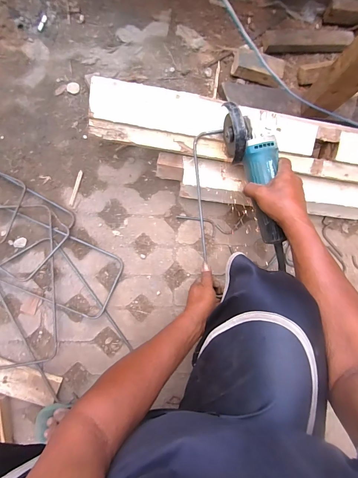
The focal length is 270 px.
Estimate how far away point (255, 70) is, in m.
0.691
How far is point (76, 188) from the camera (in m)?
0.664
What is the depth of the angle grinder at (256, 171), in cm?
53.3
